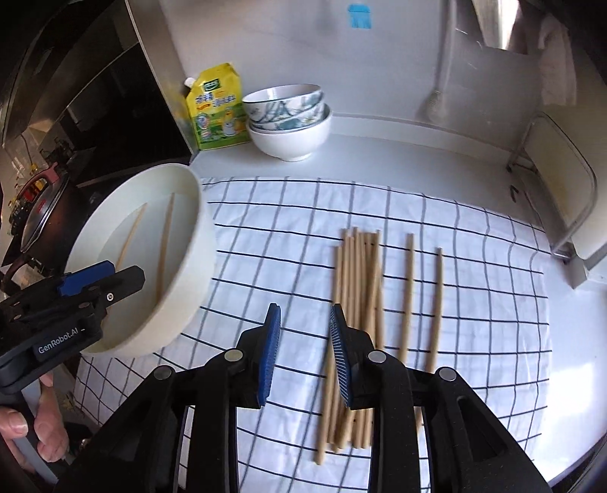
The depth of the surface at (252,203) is 12.5 in.
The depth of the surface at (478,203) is 11.4 in.
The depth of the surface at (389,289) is 9.5 in.
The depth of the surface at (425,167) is 13.2 in.
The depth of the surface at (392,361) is 2.8 in.
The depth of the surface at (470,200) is 11.5 in.
